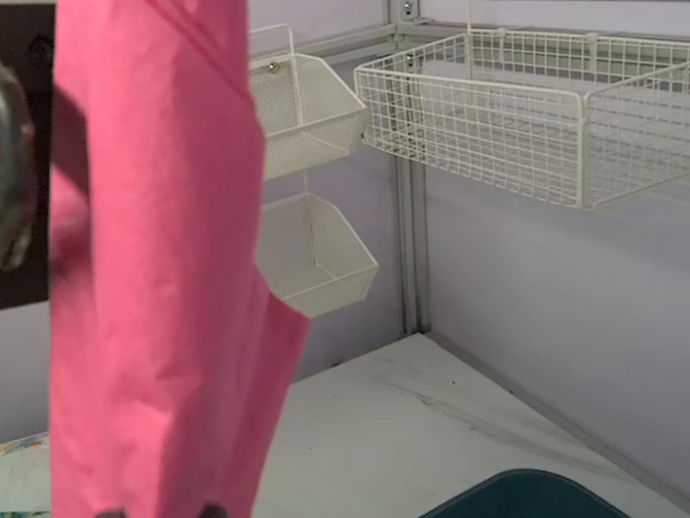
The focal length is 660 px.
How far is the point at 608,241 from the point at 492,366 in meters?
0.258

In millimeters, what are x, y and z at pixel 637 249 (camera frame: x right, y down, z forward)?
(260, -16, 733)

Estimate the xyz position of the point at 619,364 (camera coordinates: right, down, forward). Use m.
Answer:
(0.258, 0.092, 0.795)

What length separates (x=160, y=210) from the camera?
7.2cm

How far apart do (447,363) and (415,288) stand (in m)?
0.120

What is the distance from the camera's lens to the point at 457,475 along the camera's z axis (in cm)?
77.6

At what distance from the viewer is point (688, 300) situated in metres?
0.711

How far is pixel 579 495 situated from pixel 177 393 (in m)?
0.646

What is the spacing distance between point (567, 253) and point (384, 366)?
27.0 centimetres

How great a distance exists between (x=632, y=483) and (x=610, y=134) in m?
0.316

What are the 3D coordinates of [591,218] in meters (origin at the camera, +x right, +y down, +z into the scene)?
(0.233, -0.046, 0.766)

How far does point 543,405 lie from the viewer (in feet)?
2.959

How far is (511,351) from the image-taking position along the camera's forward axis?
917 mm

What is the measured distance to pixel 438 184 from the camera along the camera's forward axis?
37.20 inches

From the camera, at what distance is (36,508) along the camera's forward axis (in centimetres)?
65.5

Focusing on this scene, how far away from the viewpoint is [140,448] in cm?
7.7

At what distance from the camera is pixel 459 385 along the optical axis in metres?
0.906
